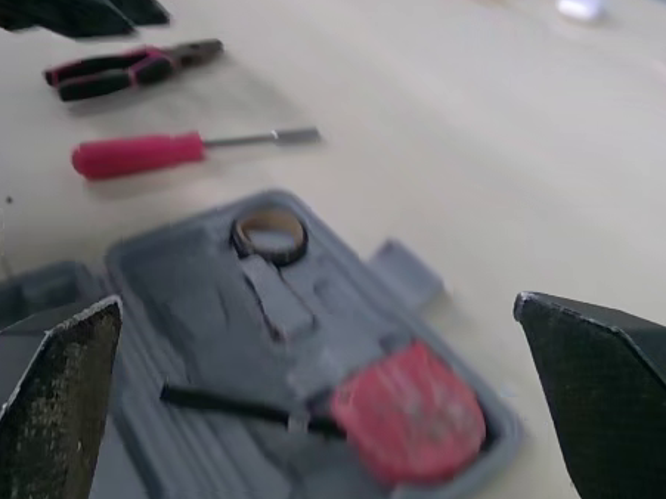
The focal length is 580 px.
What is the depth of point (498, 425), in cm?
24.9
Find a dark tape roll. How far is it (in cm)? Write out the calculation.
Position in the image: (272, 219)
Edges: (231, 236), (307, 236)
Span in the image = 307 - 231 = 76 px
Real span ~ 4.3 cm
Depth = focal length * real span / span in the image = 580 * 4.3 / 76 = 32.8 cm
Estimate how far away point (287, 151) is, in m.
0.419
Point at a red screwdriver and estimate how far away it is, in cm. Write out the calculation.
Position in the image: (118, 157)
Edges: (72, 163), (318, 136)
Span in the image = sqrt((318 - 72)**2 + (163 - 136)**2) = 247 px
Real span ~ 17.7 cm
Depth = focal length * real span / span in the image = 580 * 17.7 / 247 = 41.6 cm
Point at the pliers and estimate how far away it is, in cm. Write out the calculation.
Position in the image: (84, 78)
Edges: (50, 85), (221, 51)
Span in the image = sqrt((221 - 50)**2 + (85 - 51)**2) = 174 px
Real span ~ 14.9 cm
Depth = focal length * real span / span in the image = 580 * 14.9 / 174 = 49.7 cm
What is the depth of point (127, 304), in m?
0.287
